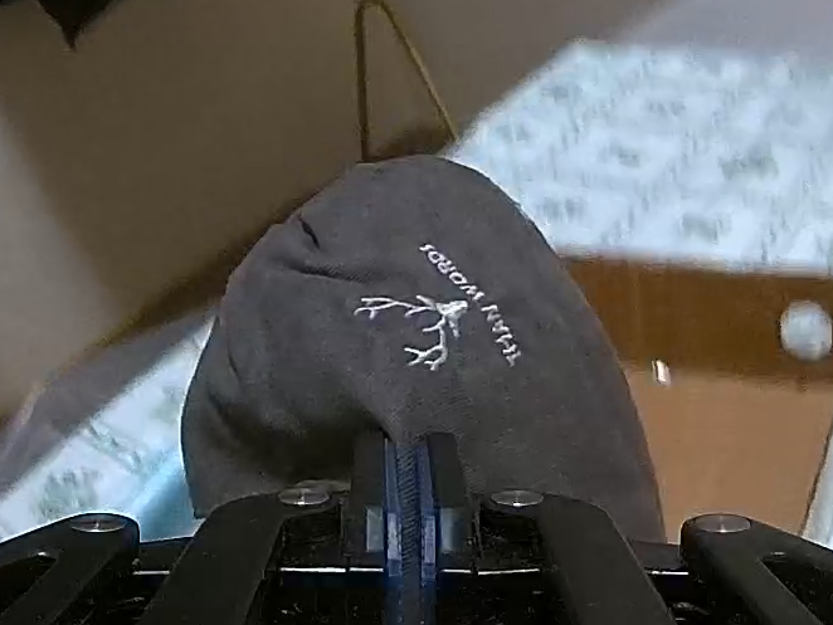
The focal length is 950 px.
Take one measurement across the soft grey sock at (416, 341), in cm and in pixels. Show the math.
Actual span ≈ 7.5 cm
Edges: (212, 329), (615, 354)
Span in pixels = √((615 − 212)² + (354 − 329)²) = 404 px
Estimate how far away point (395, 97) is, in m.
1.93
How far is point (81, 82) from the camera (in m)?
1.44
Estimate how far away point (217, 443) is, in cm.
17.2
